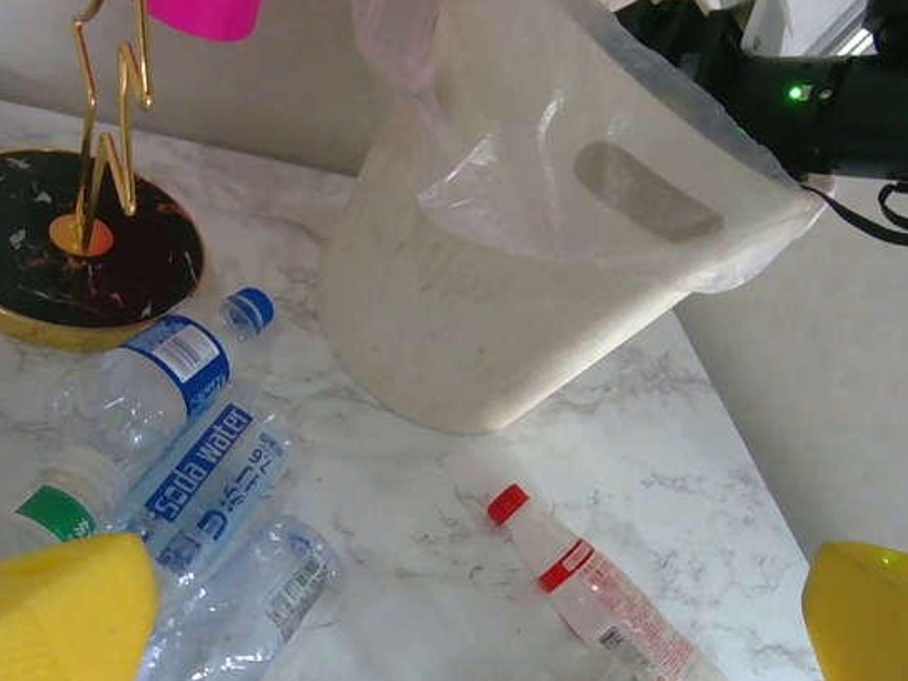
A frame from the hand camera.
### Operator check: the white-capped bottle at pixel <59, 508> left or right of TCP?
left

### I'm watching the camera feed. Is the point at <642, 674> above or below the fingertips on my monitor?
below

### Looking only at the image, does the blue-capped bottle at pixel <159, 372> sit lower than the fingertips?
no

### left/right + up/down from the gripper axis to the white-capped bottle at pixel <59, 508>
left 20cm, down 13cm

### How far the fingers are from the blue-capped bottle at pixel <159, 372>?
31cm

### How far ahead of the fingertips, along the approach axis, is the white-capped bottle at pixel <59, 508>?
16cm

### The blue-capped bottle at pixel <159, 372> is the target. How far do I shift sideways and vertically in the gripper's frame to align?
left 18cm, down 10cm

